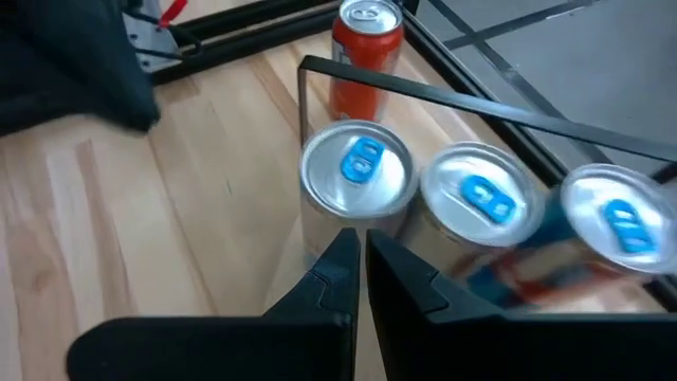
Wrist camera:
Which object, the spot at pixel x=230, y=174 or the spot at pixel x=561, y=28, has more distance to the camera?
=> The farther one is the spot at pixel x=561, y=28.
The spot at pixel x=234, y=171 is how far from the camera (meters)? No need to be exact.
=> 0.4m from the camera.
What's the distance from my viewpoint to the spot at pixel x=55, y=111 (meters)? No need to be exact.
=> I'd say 0.4m.
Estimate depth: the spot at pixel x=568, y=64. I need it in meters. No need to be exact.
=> Somewhere near 1.7m.
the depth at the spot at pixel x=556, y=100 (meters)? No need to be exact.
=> About 1.6m from the camera.
